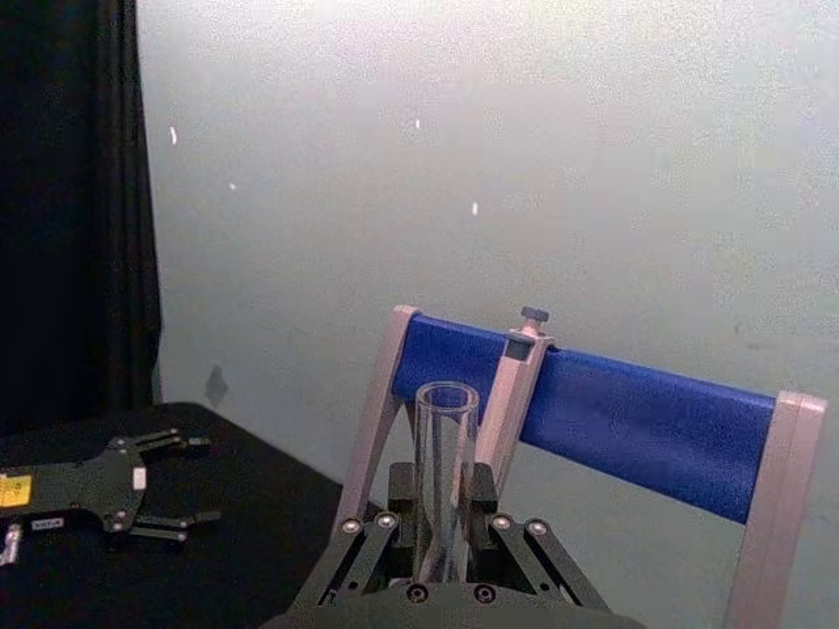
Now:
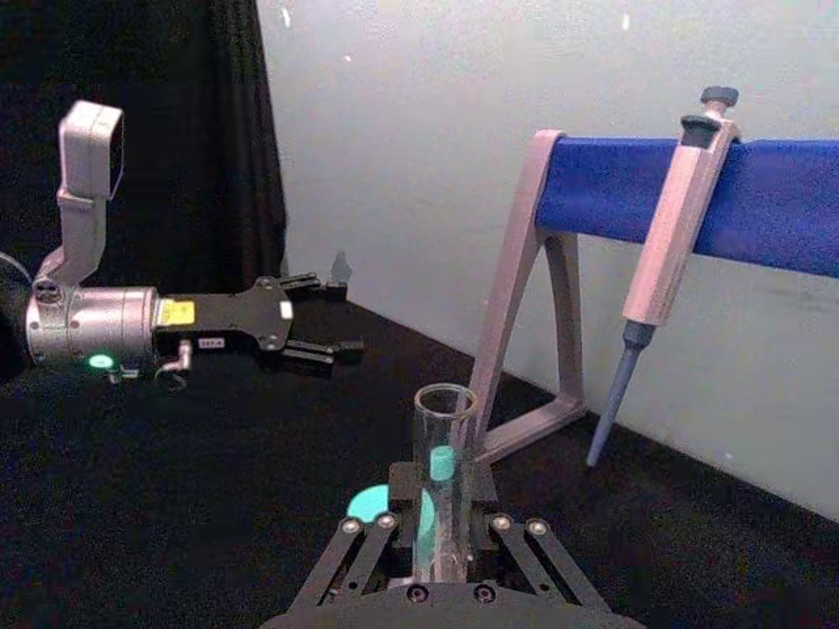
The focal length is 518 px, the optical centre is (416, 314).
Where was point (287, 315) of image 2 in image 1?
[140, 484]
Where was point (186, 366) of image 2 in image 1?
[12, 558]
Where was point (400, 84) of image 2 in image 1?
[281, 220]
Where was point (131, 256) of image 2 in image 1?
out of view
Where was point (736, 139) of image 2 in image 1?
[550, 346]
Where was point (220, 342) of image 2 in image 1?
[59, 522]
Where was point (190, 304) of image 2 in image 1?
[27, 480]
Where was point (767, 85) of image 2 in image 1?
[582, 281]
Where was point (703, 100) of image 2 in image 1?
[523, 314]
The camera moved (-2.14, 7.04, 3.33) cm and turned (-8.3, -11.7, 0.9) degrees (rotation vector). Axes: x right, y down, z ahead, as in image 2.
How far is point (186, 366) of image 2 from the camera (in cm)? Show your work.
Same point in image 1: (12, 558)
Lens distortion: small
Without the rotation = (12, 558) rotated by (8.3, 11.7, -0.9) degrees = (178, 454)
Parallax in y = 454 − 366 = 88 px
Pixels from centre = 454 − 314 = 140 px
Depth = (focal length × move down − pixels from centre × move ahead) ÷ parallax = (518 × 7.04 − 140 × 3.33) ÷ 88 = (3646.72 − 466.2) ÷ 88 = 3180.52 ÷ 88 = 36.1 cm
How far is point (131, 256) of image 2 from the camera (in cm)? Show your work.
Same point in image 1: out of view, so can't triangulate
Depth ≈ 91.4 cm
